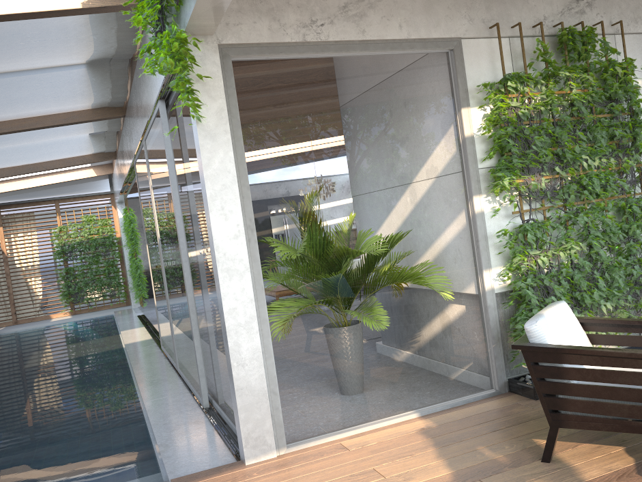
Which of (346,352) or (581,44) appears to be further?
(581,44)

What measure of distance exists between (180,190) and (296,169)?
178 cm

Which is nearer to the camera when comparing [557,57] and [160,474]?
[160,474]

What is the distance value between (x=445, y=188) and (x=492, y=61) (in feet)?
3.46

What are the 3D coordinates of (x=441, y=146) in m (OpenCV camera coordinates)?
(0.88, -0.69, 4.42)

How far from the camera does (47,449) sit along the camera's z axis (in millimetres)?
4983

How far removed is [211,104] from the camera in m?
3.78

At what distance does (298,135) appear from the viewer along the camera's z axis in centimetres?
404

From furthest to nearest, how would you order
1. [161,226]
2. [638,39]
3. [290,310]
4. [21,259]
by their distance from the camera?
[21,259] → [161,226] → [638,39] → [290,310]

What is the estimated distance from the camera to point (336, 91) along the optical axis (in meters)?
4.14

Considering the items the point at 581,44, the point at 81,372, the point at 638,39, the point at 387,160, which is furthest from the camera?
the point at 81,372

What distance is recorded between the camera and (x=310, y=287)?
4.05m

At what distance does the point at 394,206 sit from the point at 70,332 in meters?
10.4

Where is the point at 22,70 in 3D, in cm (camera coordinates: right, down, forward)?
(-330, -188, 667)

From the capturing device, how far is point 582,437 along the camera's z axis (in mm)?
3529

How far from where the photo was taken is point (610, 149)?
4738 mm

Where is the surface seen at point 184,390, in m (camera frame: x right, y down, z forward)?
(-1.37, 1.50, 6.07)

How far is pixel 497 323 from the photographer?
451 centimetres

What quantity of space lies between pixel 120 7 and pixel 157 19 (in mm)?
1292

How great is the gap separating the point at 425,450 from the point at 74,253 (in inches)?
558

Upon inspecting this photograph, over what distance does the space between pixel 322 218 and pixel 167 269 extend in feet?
9.91

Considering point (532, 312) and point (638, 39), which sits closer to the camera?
point (532, 312)

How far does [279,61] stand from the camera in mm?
4007
